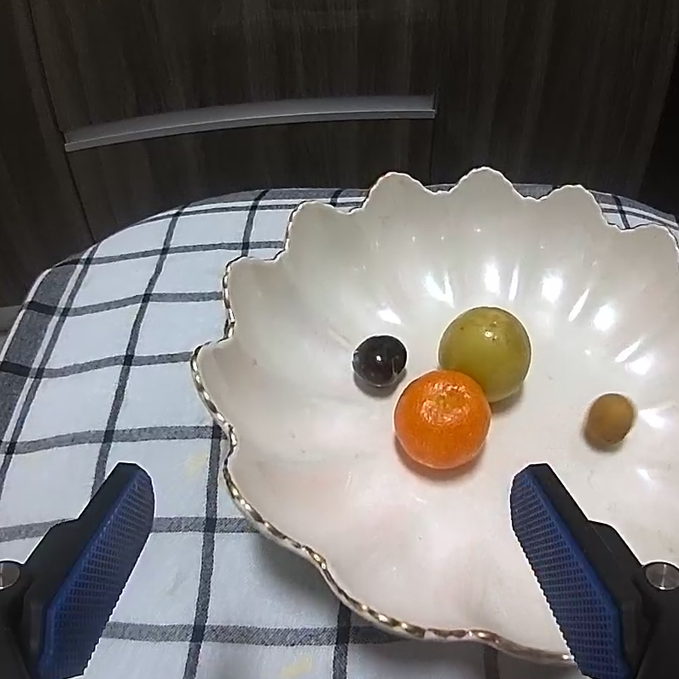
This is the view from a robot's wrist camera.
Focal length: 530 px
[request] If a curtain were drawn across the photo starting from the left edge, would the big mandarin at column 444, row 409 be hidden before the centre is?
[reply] no
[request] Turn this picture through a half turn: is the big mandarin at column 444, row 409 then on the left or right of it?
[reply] left
